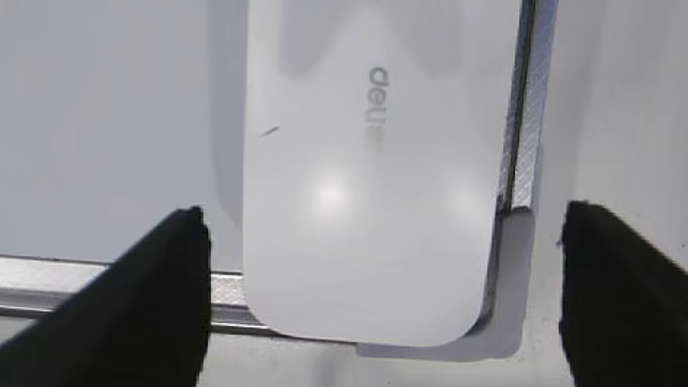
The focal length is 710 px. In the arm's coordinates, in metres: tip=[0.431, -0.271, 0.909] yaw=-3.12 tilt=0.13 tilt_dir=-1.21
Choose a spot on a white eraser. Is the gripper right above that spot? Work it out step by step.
White eraser: at (381, 69)
Where the gripper would land: (386, 151)
Offset right in the picture ≈ -0.002 m
Offset up in the picture ≈ 0.019 m
Picture right, in the arm's axes = (cos(yaw), sin(yaw)) = (cos(-3.12), sin(-3.12)) = (-1.000, -0.022)
Picture up, in the arm's axes = (-sin(yaw), cos(yaw)) = (0.022, -1.000)
Move = offset right × picture right + offset up × picture up = -0.002 × (-1.000, -0.022) + 0.019 × (0.022, -1.000) = (0.002, -0.019) m
Goal = tip + move = (0.431, -0.271) + (0.002, -0.019) = (0.433, -0.290) m
Distance to move = √(0.002² + (-0.019)²) = 0.019 m
Lined up (within 0.02 m)? 0.019 < 0.02, so yes
